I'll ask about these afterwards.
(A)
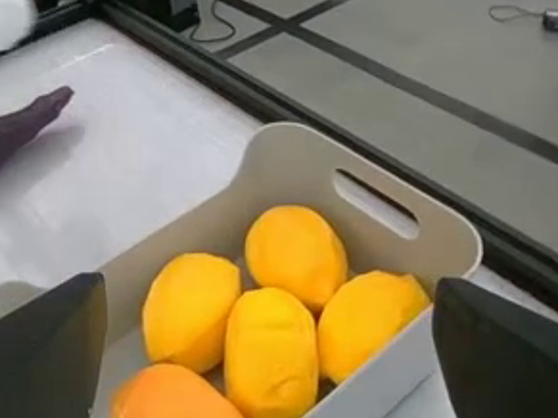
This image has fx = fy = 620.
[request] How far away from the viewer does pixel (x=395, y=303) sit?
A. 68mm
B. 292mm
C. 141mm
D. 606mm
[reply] B
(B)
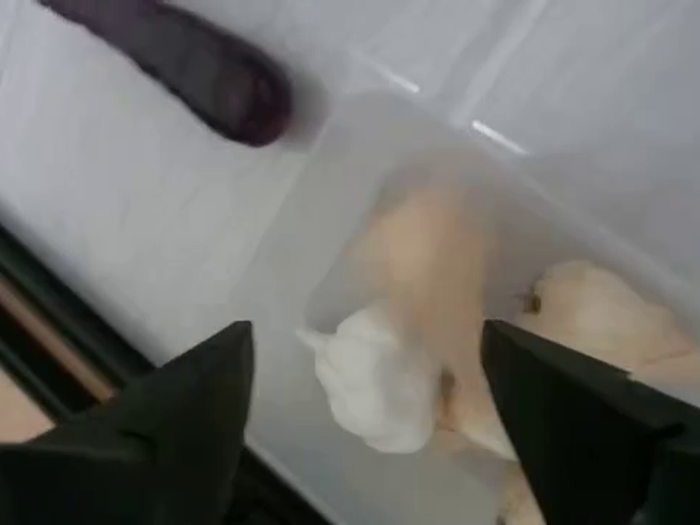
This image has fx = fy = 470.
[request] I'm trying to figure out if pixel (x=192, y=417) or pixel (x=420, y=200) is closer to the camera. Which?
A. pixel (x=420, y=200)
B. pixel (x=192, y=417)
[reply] B
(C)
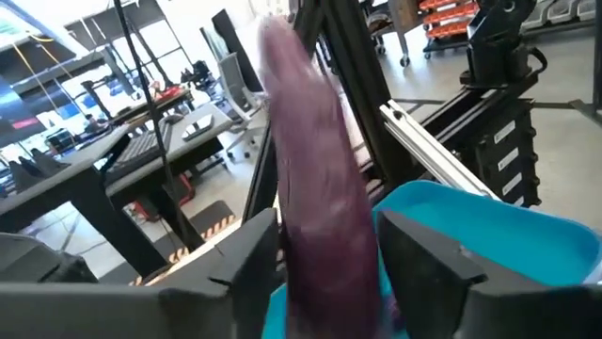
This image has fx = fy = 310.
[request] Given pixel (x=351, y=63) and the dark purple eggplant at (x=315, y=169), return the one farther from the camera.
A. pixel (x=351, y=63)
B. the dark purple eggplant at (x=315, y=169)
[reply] A
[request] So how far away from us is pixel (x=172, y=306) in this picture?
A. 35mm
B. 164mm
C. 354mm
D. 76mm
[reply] A
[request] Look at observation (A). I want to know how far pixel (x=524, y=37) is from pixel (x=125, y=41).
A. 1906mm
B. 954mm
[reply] A
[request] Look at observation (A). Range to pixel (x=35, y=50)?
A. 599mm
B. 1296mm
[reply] A
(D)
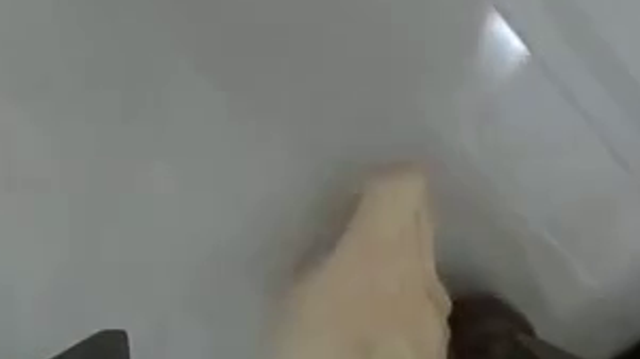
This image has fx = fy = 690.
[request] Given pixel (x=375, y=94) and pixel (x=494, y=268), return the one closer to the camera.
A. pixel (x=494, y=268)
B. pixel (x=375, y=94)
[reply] B
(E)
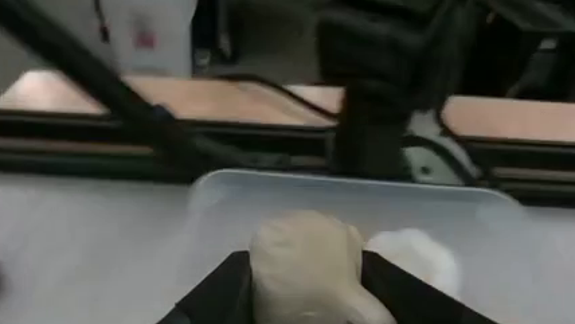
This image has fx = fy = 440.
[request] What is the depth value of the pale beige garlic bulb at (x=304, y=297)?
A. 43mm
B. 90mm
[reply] B
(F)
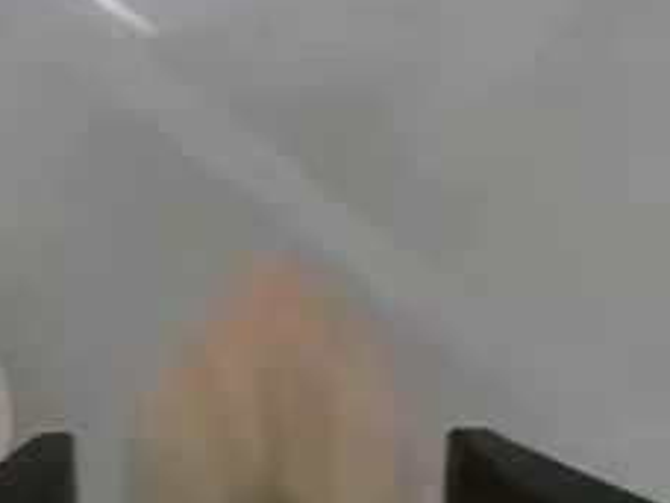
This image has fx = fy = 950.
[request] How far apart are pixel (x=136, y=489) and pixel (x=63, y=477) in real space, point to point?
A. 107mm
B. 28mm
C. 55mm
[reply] A
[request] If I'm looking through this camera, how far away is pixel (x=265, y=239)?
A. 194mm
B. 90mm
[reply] A
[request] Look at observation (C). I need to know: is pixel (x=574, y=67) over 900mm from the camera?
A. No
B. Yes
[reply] B
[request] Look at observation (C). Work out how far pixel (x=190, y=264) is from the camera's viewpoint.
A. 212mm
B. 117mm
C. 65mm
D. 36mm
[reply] C
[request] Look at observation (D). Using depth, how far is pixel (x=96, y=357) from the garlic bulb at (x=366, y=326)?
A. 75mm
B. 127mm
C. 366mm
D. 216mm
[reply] A
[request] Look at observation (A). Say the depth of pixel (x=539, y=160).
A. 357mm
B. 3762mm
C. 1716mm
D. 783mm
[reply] C
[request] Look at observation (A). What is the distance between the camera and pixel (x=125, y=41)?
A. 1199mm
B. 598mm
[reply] B
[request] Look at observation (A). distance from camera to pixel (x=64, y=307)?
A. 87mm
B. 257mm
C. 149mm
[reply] A
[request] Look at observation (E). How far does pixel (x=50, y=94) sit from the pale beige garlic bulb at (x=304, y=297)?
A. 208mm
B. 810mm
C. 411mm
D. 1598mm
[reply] C
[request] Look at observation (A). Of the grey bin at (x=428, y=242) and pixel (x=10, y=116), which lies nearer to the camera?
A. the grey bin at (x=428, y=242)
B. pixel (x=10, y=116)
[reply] A
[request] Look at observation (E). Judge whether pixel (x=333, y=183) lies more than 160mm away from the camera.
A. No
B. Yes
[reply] B
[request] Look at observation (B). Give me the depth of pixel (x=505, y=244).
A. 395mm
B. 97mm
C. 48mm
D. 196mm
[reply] D
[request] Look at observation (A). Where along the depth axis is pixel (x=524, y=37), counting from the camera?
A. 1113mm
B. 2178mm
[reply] B
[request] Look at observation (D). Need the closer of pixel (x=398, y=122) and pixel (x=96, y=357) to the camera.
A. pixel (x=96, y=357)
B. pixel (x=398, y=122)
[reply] A
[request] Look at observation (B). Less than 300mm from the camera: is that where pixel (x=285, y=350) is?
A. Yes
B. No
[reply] A
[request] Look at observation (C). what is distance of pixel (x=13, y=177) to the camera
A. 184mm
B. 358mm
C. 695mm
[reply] C
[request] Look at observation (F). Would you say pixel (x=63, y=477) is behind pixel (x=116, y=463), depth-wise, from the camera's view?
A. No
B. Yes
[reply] A
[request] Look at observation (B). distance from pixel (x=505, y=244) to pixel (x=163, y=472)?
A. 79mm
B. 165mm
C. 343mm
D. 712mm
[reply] B
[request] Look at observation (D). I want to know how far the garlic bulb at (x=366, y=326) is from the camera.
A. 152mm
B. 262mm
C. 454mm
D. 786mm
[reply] A
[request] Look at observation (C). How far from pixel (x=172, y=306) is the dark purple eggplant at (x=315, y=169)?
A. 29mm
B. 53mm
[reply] B
